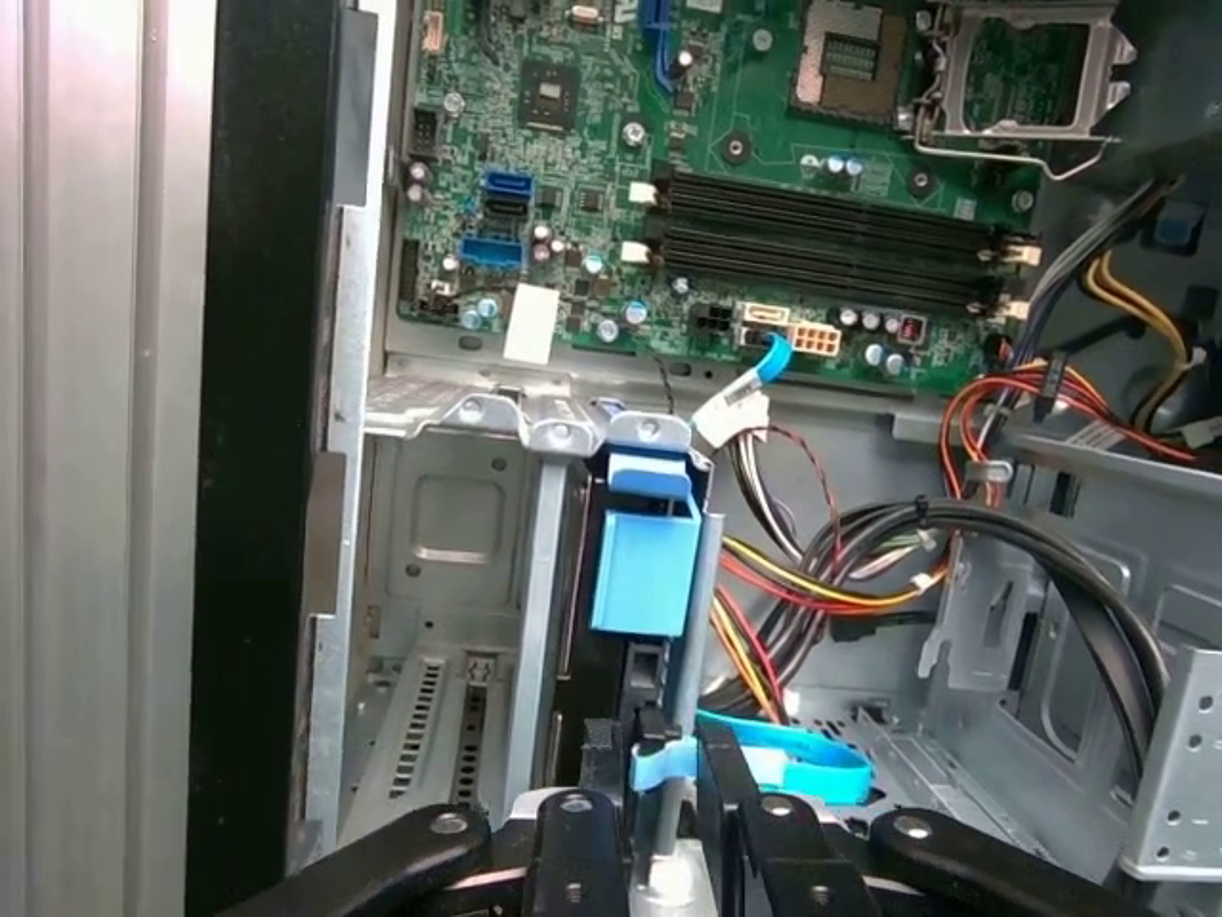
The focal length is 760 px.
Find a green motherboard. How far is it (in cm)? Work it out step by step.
Pixel: (774, 96)
Opposite edges: (412, 141), (1029, 211)
Apparent size = √((1029 − 412)² + (211 − 141)²) = 621 px
Real size ≈ 24.3 cm
Depth = focal length × real size ÷ apparent size = 760 × 24.3 ÷ 621 = 29.7 cm
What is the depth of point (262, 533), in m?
0.136
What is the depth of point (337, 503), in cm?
14.3
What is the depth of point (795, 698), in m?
0.347
